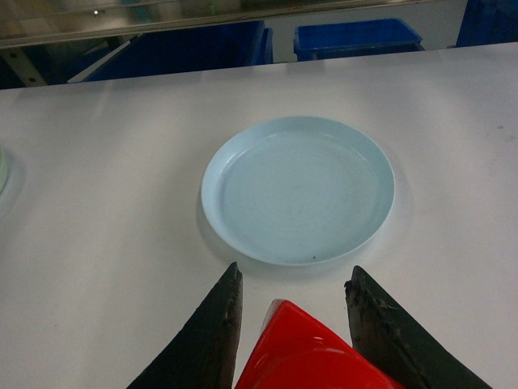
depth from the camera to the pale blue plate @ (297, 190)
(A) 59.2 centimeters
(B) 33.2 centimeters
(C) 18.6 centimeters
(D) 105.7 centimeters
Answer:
B
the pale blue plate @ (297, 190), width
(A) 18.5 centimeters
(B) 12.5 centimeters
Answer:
A
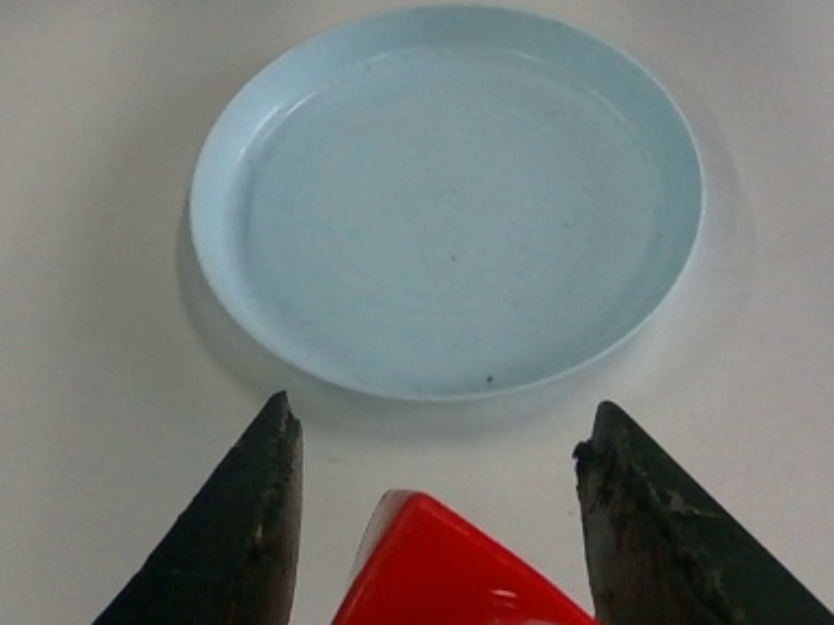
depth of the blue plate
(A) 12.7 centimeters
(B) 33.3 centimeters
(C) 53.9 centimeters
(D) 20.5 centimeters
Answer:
B
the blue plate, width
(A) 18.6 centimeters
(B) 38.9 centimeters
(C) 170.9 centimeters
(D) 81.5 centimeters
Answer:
A
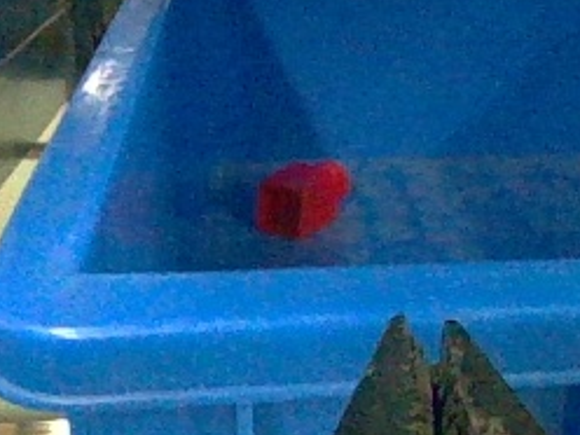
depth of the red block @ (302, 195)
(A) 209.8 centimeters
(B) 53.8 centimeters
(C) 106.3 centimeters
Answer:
B
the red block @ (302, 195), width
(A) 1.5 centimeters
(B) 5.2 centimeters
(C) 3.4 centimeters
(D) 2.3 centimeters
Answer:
B
